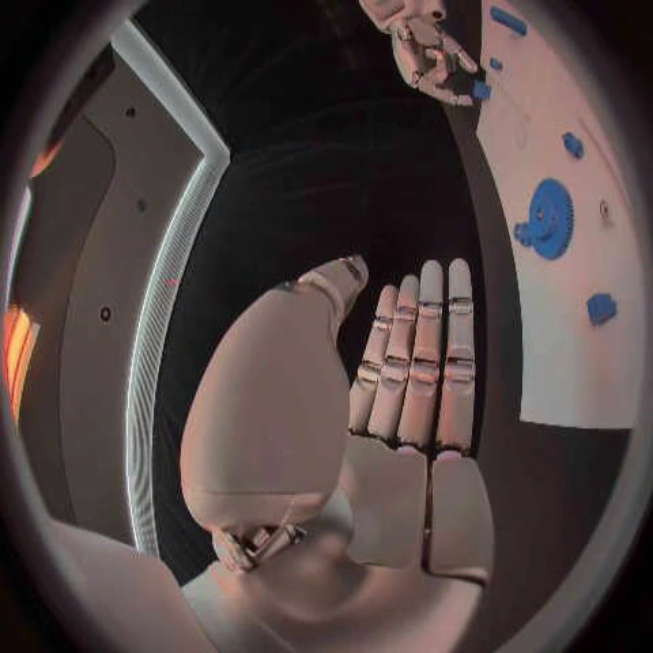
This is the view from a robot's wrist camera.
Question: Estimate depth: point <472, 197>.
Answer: 258 millimeters.

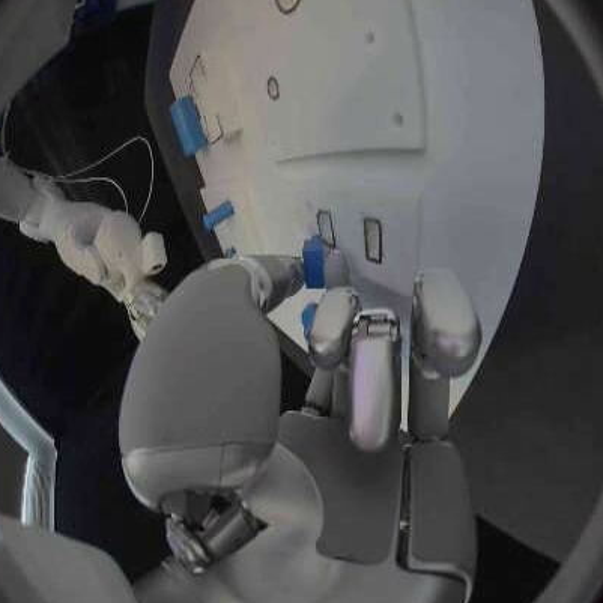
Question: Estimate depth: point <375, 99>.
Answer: 69 millimeters.

